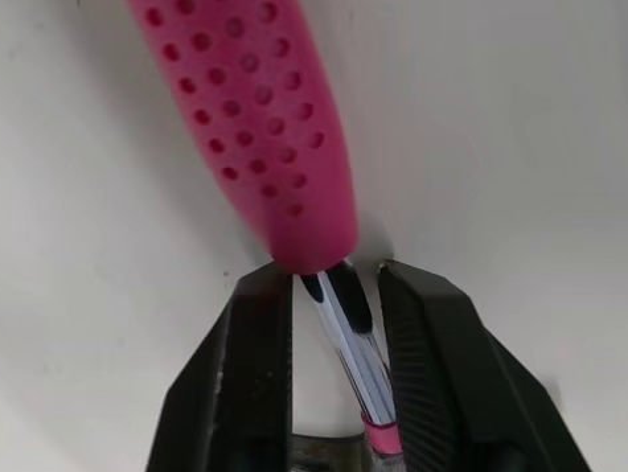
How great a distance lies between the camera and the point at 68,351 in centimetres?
11.3

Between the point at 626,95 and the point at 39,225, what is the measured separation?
0.339 ft

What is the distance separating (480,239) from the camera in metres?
0.10

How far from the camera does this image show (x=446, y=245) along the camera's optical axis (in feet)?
0.32

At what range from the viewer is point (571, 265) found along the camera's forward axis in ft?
0.33

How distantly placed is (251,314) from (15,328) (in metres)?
0.07

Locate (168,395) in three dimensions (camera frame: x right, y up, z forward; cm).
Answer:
(-1.9, -2.1, 6.6)

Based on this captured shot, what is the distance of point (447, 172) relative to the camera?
8.9 cm

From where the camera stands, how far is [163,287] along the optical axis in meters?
0.10

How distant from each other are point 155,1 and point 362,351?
0.07 meters

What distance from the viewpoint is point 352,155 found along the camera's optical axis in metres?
0.09

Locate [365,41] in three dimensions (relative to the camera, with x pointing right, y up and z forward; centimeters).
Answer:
(0.8, 2.9, 7.7)

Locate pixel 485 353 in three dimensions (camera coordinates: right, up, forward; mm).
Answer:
(22, -15, 68)

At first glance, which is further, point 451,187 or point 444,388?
point 451,187

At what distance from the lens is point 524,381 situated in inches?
2.67

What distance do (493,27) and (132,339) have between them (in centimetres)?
9.1

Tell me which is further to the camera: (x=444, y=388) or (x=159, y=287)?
(x=159, y=287)

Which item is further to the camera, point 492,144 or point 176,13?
point 492,144

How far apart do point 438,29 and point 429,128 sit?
1.5 cm

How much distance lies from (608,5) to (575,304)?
0.187ft

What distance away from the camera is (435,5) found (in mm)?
75
